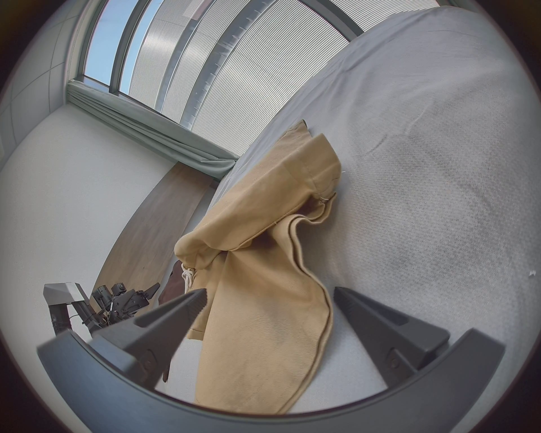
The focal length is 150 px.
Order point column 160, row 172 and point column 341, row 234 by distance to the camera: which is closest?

point column 341, row 234

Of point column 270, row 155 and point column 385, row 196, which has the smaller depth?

point column 385, row 196

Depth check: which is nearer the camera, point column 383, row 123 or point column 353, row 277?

point column 353, row 277

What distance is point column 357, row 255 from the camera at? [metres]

0.071

